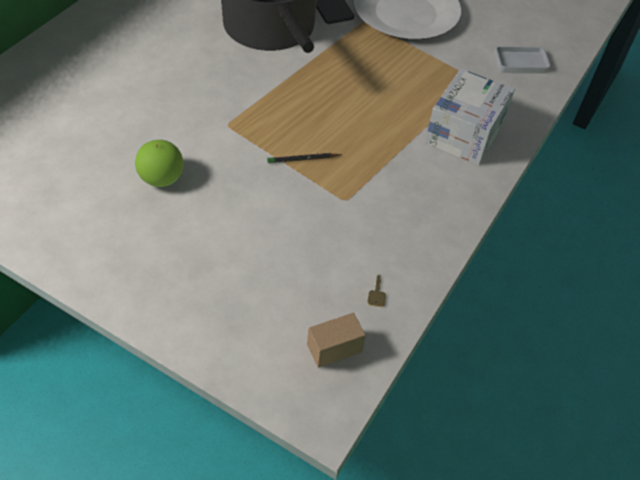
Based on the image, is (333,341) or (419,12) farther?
(419,12)

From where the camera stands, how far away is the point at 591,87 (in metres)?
2.391

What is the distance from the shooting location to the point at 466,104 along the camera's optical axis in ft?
4.454

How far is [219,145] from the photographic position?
1381 mm

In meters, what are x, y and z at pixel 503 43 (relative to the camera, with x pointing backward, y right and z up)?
(-1.613, 0.389, 0.417)

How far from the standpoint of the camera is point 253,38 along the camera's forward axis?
153.2cm

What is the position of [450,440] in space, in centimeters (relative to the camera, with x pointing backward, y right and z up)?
(-182.0, 31.2, -48.0)

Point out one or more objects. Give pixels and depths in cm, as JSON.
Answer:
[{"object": "key", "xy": [377, 295], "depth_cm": 119.7}, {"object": "box", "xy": [335, 339], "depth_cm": 108.9}]

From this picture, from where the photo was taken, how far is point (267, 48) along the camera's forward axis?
154.8cm

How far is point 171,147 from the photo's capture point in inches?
50.24

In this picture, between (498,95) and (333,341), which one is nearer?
(333,341)

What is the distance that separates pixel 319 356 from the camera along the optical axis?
108.9 centimetres

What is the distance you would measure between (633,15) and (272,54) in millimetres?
1194

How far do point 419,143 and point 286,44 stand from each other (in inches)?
14.21

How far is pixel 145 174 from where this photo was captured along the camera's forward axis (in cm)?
126.6

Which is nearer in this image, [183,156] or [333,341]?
[333,341]

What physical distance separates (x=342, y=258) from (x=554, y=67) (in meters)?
0.679

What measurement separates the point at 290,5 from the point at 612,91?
1586mm
